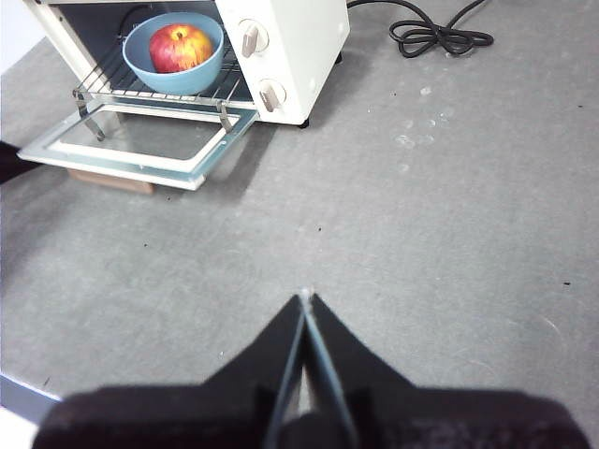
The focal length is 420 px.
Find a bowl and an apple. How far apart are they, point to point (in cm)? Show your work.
Bowl: at (194, 79), depth ≈ 48.2 cm
Apple: at (180, 46), depth ≈ 47.9 cm
Gap in the image plane ≈ 4.0 cm
Depth gap = 48.2 - 47.9 = 0.3 cm
Distance = sqrt(gap in the image plane^2 + depth gap^2) = sqrt(4.0^2 + 0.3^2) = 4.0 cm
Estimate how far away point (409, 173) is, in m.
0.499
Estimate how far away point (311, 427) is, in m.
0.122
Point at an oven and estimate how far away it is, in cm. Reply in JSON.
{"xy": [129, 131], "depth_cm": 65.1}
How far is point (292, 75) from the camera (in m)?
0.486
